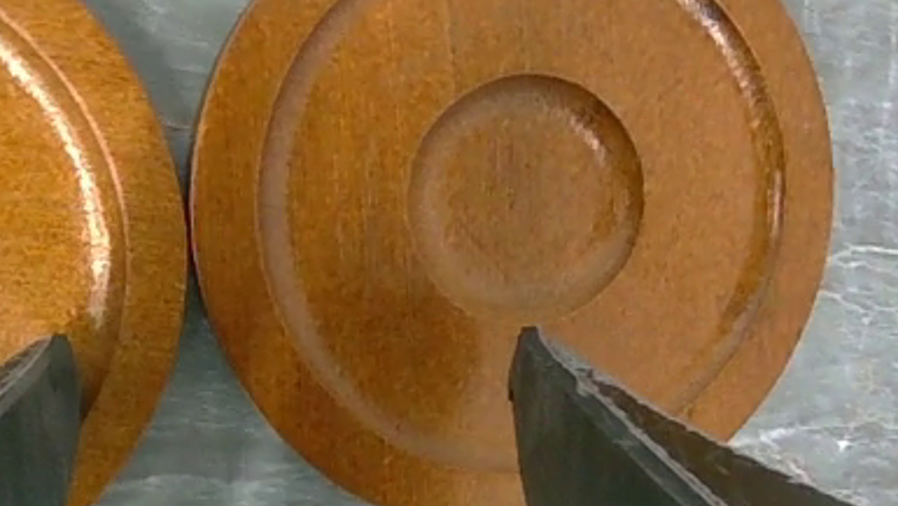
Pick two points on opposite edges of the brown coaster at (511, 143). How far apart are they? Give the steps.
True size: about 10.9 cm
Edge pixels: (216, 324), (800, 43)
Size in the image = sqrt((800 - 216)^2 + (324 - 43)^2) = 648 px
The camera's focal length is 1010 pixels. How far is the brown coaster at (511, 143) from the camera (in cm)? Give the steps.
Distance = focal length * true size / size in the image = 1010 * 10.9 / 648 = 17.0 cm
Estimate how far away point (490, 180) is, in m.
0.165
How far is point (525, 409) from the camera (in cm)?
14.1
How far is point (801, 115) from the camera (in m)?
0.171
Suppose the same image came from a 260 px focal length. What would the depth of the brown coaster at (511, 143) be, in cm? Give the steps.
Distance = focal length * true size / size in the image = 260 * 10.9 / 648 = 4.4 cm
